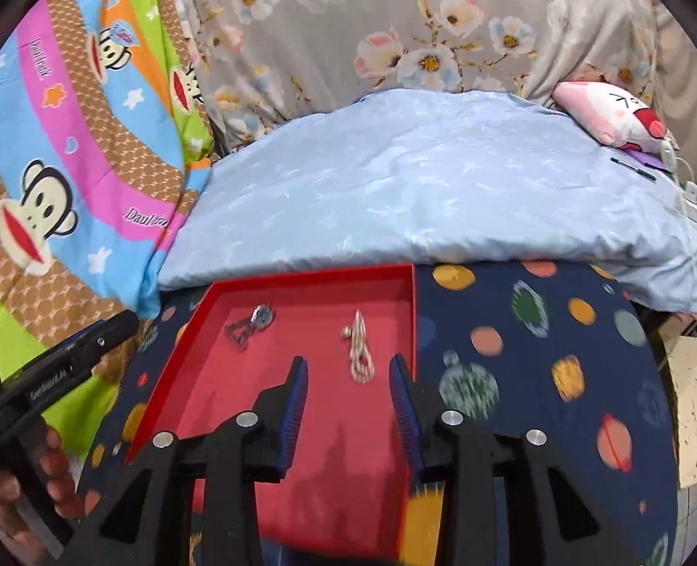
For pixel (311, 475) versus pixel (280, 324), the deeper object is pixel (280, 324).
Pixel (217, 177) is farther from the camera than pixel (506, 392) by 0.516 meters.
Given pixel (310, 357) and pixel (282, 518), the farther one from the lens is pixel (310, 357).
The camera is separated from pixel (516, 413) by 0.183 meters.
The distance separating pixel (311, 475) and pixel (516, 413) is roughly 0.171 meters.
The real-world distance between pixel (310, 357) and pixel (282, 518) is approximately 0.157 meters.
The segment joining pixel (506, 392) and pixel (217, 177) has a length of 0.818 meters.
